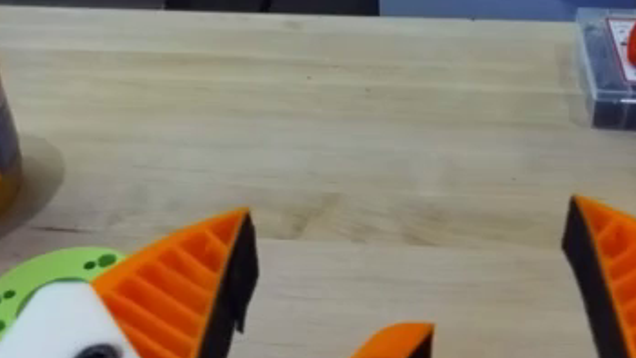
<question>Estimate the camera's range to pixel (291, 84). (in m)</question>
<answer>Approx. 0.552 meters.</answer>
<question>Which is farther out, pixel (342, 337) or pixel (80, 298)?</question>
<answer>Pixel (342, 337).</answer>
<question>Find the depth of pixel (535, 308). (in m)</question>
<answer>Approx. 0.351 meters.</answer>
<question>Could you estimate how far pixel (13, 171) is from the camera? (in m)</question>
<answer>Approx. 0.451 meters.</answer>
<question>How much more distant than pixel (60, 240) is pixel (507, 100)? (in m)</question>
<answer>Approx. 0.078 meters.</answer>
